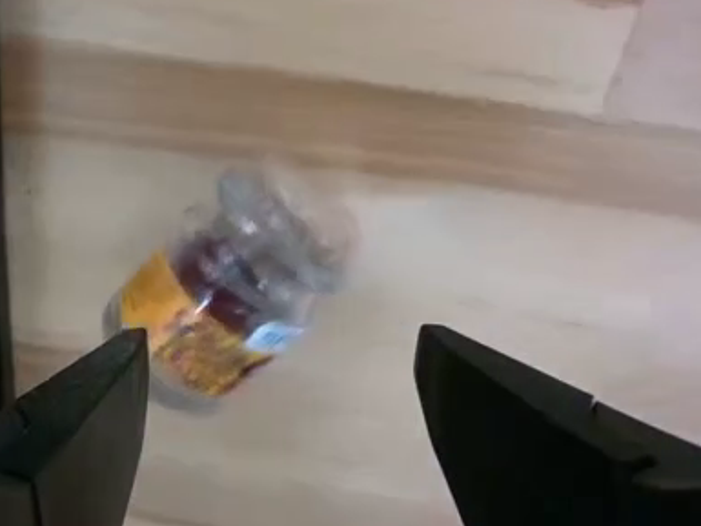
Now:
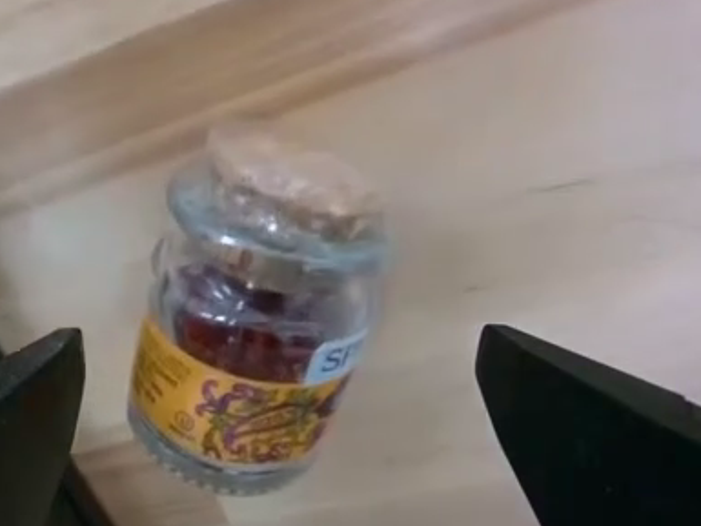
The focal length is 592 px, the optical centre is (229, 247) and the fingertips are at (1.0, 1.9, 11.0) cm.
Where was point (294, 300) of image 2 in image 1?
[267, 287]
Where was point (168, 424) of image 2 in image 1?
[137, 327]
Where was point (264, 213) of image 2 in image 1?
[279, 221]
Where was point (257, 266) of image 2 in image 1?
[257, 253]
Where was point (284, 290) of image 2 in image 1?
[265, 277]
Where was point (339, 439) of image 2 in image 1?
[240, 402]
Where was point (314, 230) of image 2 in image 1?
[304, 246]
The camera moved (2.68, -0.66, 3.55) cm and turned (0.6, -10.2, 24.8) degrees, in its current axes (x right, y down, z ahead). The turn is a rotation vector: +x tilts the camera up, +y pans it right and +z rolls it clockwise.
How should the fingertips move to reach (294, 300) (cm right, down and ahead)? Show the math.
Same point in image 1: (267, 287)
Lens distortion: small
Without the rotation = (267, 287) rotated by (-0.6, 10.2, -24.8) degrees = (387, 251)
Shift in x = 387 - 294 = 93 px
Pixels from centre = 387 - 229 = 158 px
Depth = (focal length * move right - pixels from centre * move ahead) / shift = (592 * 2.68 - 158 * 3.55) / 93 = (1586.56 - 560.9) / 93 = 1025.66 / 93 = 11.0 cm
Right of the camera = (x - centre x) * depth / focal length = (294 - 229) * 11.0 / 592 = 1.2 cm
Down from the camera = (y - centre y) * depth / focal length = (300 - 247) * 11.0 / 592 = 1.0 cm
Offset = (right, down, depth) - fingertips = (1.2, 1.0, 11.0) - (1.0, 1.9, 11.0) = (0.2, -0.9, 0.0) cm
Between the fingers? yes
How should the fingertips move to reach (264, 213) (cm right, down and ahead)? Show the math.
Same point in image 1: (279, 221)
Lens distortion: small
Without the rotation = (279, 221) rotated by (-0.6, 10.2, -24.8) degrees = (370, 184)
Shift in x = 370 - 264 = 106 px
Pixels from centre = 370 - 229 = 141 px
Depth = (focal length * move right - pixels from centre * move ahead) / shift = (592 * 2.68 - 141 * 3.55) / 106 = (1586.56 - 500.55) / 106 = 1086.01 / 106 = 10.2 cm
Right of the camera = (x - centre x) * depth / focal length = (264 - 229) * 10.2 / 592 = 0.6 cm
Down from the camera = (y - centre y) * depth / focal length = (213 - 247) * 10.2 / 592 = -0.6 cm
Offset = (right, down, depth) - fingertips = (0.6, -0.6, 10.2) - (1.0, 1.9, 11.0) = (-0.4, -2.5, -0.8) cm
Between the fingers? no
